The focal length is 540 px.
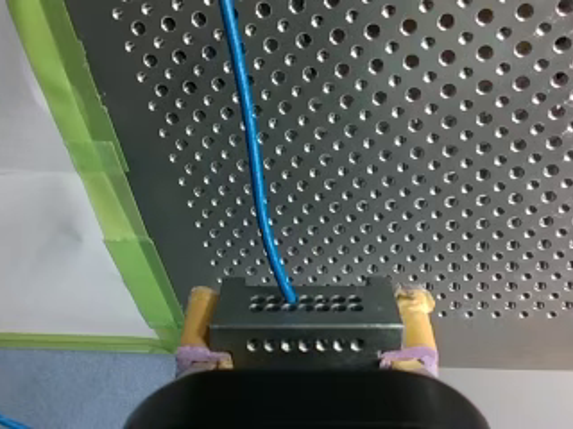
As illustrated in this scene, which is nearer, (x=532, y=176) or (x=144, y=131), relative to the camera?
(x=532, y=176)

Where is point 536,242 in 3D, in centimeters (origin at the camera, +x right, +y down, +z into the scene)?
(17.3, 1.9, 36.9)

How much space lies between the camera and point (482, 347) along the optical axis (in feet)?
1.449

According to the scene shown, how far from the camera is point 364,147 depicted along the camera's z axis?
1.153 feet

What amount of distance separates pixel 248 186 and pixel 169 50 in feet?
0.352

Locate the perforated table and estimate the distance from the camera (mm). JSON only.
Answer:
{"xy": [500, 161], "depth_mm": 342}

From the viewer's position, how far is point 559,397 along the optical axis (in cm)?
46.6

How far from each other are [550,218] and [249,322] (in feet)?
0.998

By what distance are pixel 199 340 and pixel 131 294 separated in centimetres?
38.5

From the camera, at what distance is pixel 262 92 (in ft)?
1.124

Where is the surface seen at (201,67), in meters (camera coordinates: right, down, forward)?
(-0.053, -0.093, 0.344)

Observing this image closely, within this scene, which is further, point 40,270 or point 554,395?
point 40,270

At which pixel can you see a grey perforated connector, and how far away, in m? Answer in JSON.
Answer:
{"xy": [305, 344], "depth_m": 0.121}

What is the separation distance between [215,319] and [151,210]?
312 millimetres

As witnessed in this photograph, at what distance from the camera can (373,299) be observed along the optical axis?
0.129 metres

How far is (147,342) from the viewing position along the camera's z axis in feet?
1.769

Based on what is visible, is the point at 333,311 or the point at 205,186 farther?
the point at 205,186

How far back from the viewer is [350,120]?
0.342m

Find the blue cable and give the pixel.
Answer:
[255,168]

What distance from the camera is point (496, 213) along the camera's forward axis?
1.192ft
